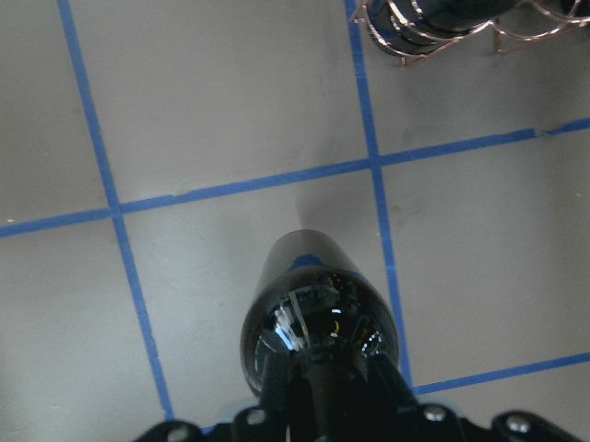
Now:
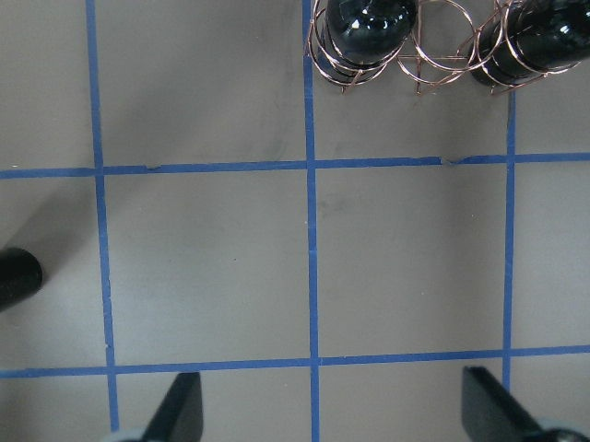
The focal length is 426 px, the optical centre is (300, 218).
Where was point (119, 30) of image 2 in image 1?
[107, 28]
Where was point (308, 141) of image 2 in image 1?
[368, 133]
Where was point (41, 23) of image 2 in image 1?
[6, 34]
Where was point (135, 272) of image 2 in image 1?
[181, 323]
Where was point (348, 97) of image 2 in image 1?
[410, 68]
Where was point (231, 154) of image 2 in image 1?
[275, 164]
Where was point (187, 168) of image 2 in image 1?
[223, 191]
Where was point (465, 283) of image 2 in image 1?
[576, 275]
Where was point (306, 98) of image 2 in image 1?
[359, 79]
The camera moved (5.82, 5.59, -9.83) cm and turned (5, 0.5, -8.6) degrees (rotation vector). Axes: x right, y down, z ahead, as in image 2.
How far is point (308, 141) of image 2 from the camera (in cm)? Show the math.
In image 1: (368, 133)
Lens distortion: small
With the camera's turn undone = (368, 133) rotated by (-5, -0.5, 8.6) degrees = (372, 182)
Shift in x = 372 − 308 = 64 px
Pixels from centre = 372 − 300 = 72 px
Depth = (focal length × move right − pixels from centre × move ahead) / shift = (426 × 5.82 − 72 × (-9.83)) / 64 = (2479.32 − (-707.76)) / 64 = 3187.08 / 64 = 49.8 cm
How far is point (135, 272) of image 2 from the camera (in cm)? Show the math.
In image 1: (181, 323)
Lens distortion: small
With the camera's turn undone = (181, 323) rotated by (-5, -0.5, 8.6) degrees = (156, 344)
Shift in y = 344 − 272 = 72 px
Pixels from centre = 344 − 218 = 126 px
Depth = (focal length × move down − pixels from centre × move ahead) / shift = (426 × 5.59 − 126 × (-9.83)) / 72 = (2381.34 − (-1238.58)) / 72 = 3619.92 / 72 = 50.3 cm
